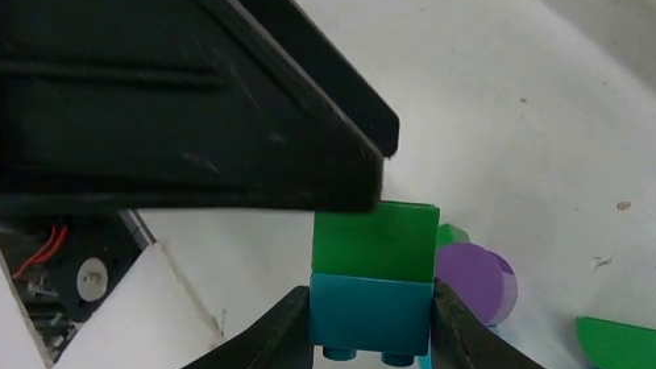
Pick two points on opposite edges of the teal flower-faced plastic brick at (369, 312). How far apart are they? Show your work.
True span: about 1.8 cm
Edges: (366, 350), (372, 280)
Apparent span = sqrt((372 - 366)^2 + (350 - 280)^2) = 70 px
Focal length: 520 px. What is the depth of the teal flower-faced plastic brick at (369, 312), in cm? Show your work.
Distance = focal length * true span / apparent span = 520 * 1.8 / 70 = 13.4 cm
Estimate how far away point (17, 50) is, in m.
0.089
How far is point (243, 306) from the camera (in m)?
0.308
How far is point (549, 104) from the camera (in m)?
0.252
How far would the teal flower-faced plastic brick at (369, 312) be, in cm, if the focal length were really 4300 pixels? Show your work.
Distance = focal length * true span / apparent span = 4300 * 1.8 / 70 = 110.6 cm
